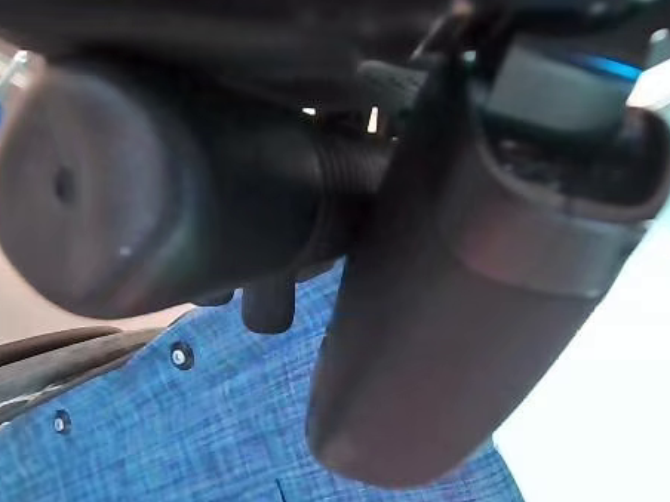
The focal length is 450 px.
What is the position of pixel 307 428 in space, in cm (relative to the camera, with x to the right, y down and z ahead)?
(-0.5, 3.2, 8.1)

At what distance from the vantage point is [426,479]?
76mm

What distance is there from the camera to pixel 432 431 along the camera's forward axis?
67 mm

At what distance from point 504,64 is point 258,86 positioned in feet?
0.100

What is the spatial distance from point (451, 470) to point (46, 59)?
8.4cm

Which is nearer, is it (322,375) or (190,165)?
(190,165)

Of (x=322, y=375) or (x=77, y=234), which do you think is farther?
(x=322, y=375)

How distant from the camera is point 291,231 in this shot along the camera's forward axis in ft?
0.207

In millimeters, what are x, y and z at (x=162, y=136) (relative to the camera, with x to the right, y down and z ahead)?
(-19, -12, 48)

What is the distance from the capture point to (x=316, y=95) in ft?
0.211

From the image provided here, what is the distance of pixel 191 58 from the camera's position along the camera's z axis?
55 mm

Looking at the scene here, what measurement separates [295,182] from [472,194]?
2.4cm

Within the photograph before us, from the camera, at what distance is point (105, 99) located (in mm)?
48

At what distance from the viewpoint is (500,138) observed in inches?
1.91

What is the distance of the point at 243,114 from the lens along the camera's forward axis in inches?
2.27

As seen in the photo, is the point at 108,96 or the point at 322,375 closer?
the point at 108,96

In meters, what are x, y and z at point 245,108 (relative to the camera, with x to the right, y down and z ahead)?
(-0.012, -0.019, 0.058)

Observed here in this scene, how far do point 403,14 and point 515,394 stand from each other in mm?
50

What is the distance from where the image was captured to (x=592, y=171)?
0.050 metres

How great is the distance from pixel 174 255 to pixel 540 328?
4.4cm
